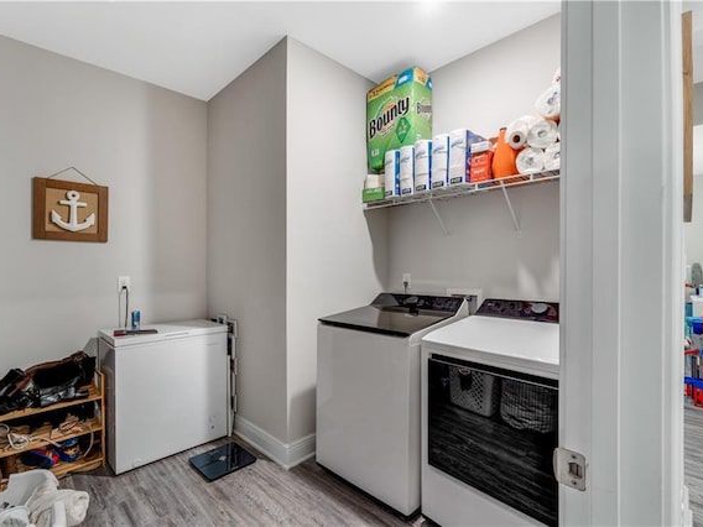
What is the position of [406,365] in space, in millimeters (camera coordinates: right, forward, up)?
(255, 1666, -478)

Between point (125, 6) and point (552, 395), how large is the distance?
271 centimetres

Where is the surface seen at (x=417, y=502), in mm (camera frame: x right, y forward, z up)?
(316, 1718, -1155)

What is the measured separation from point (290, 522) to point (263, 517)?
0.46ft

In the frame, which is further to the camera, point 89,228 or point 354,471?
point 89,228

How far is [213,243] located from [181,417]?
130 centimetres

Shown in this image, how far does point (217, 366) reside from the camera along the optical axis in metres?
2.46

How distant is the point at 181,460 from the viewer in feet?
7.15

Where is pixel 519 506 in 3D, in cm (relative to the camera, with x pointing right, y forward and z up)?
(63, 136, -92)

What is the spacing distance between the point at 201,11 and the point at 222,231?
1.41 meters

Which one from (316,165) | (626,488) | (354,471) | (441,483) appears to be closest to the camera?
(626,488)

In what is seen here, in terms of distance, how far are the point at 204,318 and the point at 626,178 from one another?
296 centimetres

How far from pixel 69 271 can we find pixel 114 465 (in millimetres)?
1244

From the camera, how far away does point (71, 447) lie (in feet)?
6.77

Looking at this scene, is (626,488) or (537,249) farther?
(537,249)

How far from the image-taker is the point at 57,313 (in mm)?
2232

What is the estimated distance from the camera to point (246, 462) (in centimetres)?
216

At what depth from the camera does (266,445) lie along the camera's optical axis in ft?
7.48

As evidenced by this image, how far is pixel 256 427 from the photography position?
2386mm

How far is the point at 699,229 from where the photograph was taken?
1.53 meters

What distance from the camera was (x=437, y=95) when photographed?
2.51 m

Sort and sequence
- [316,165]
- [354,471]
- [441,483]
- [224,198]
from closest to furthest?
[441,483] → [354,471] → [316,165] → [224,198]

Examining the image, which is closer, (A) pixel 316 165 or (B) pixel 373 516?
(B) pixel 373 516
